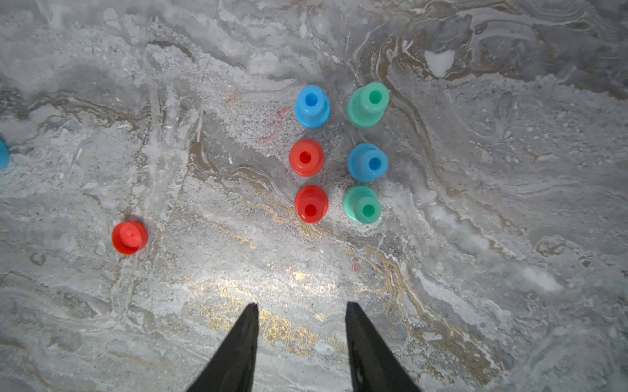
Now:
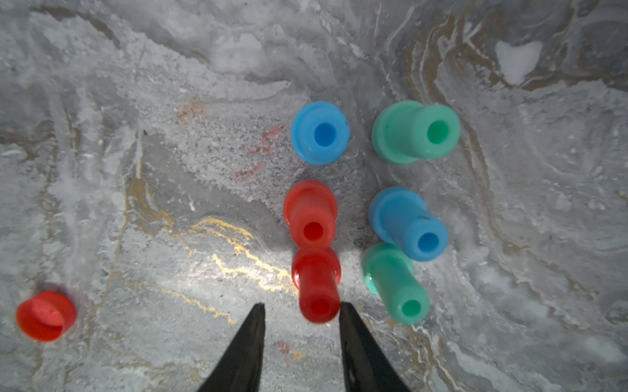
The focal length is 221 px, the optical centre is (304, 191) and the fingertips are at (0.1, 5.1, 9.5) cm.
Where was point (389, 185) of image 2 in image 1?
[359, 143]
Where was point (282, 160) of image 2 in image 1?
[289, 128]
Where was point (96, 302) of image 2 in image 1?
[162, 230]
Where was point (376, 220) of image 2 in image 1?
[352, 166]
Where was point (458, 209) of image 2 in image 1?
[410, 162]
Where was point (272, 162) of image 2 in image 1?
[283, 130]
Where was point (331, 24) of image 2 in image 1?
[320, 45]
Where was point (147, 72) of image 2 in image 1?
[209, 75]
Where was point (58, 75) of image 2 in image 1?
[157, 79]
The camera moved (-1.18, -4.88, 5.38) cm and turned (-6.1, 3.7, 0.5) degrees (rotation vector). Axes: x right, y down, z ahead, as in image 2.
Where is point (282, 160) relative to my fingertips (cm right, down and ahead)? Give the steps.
Match in image 1: (289, 128)
Lens distortion: small, but non-square pixels can throw off triangulation
Depth ≈ 11.2 cm
Right of the camera = (x - centre x) * depth / focal length = (282 - 304) * 11.2 / 221 = -1.1 cm
Down from the camera = (y - centre y) * depth / focal length = (160 - 191) * 11.2 / 221 = -1.6 cm
Offset = (right, down, depth) - fingertips = (-1.1, -1.6, 11.2) - (0.1, 5.1, 9.5) = (-1.2, -6.7, 1.7) cm
Is that point where the fingertips would close? no
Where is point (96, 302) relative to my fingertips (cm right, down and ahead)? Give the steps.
Match in image 1: (162, 230)
Lens distortion: small
With the camera's turn undone = (162, 230) rotated by (6.1, -3.7, -0.5) degrees = (143, 209)
Disparity in y = 209 - 302 = -93 px
Pixels from centre = 209 - 191 = 18 px
Depth = (focal length * move down - pixels from centre * move ahead) / disparity = (221 * (-4.88) - 18 * 5.38) / (-93) = (-1078.48 - 96.84) / (-93) = -1175.32 / (-93) = 12.6 cm
Right of the camera ≈ -11.9 cm
Down from the camera ≈ 6.0 cm
Offset = (right, down, depth) - fingertips = (-11.9, 6.0, 12.6) - (0.1, 5.1, 9.5) = (-12.0, 0.9, 3.1) cm
Is that point where the fingertips would close? no
